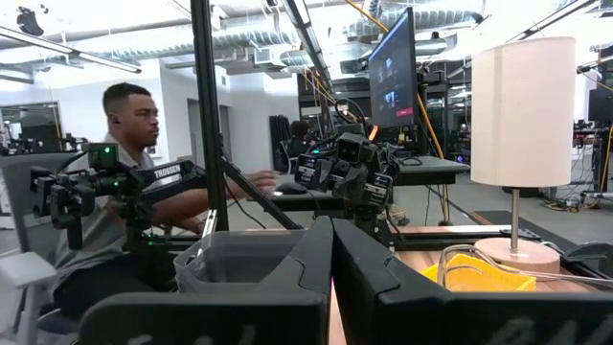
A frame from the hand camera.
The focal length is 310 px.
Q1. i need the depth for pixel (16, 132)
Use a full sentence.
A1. From the viewpoint of this photo, pixel (16, 132) is 472 cm away.

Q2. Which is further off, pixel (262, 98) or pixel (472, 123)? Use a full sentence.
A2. Looking at pixel (262, 98) and pixel (472, 123), the one further back is pixel (262, 98).

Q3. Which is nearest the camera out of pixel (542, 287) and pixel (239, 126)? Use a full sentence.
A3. Comparing pixel (542, 287) and pixel (239, 126), the smaller distance from the camera belongs to pixel (542, 287).

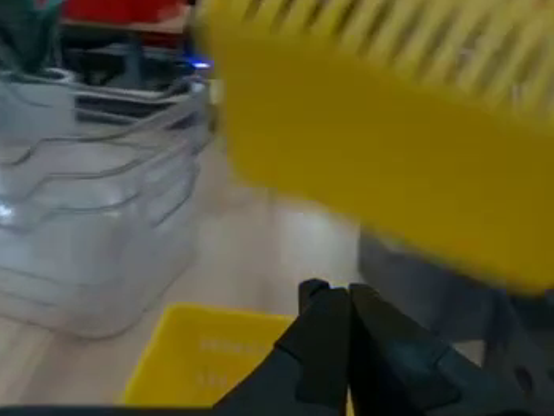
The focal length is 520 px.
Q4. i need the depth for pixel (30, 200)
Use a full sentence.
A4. From the viewpoint of this photo, pixel (30, 200) is 31 cm away.

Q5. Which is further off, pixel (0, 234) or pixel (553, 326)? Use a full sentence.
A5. Looking at pixel (0, 234) and pixel (553, 326), the one further back is pixel (553, 326).

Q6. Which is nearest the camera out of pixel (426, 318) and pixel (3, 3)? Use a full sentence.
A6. Comparing pixel (426, 318) and pixel (3, 3), the smaller distance from the camera belongs to pixel (426, 318).

